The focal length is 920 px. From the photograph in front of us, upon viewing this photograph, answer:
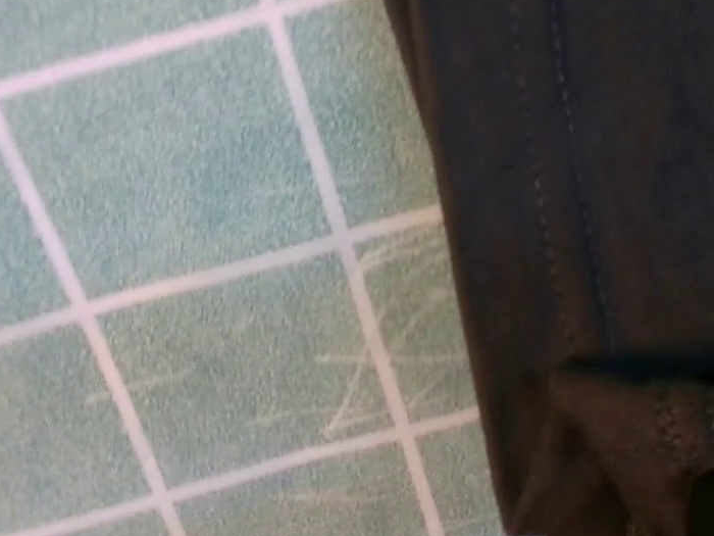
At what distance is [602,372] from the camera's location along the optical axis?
0.485 ft

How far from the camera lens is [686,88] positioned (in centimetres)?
14.6

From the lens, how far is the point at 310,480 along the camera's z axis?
172 millimetres

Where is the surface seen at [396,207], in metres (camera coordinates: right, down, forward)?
(0.007, -0.010, 0.158)

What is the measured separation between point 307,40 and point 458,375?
0.209 feet

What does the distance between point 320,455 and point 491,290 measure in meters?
0.048

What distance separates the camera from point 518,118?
0.146 metres

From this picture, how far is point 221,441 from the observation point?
0.556ft

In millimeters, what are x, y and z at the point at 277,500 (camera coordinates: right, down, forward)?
(-15, 44, 173)

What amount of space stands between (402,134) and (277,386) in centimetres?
5.1

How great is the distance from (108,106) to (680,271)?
0.097m

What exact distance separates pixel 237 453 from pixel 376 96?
0.229 feet

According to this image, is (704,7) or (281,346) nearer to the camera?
(704,7)

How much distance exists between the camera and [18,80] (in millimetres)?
152

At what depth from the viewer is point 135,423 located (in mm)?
169

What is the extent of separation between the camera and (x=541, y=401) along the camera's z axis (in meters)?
0.151

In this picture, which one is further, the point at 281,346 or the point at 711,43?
the point at 281,346

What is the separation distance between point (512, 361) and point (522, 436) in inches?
0.52

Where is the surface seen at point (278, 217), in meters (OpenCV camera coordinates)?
(-0.013, -0.008, 0.158)

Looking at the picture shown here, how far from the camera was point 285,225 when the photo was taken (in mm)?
158
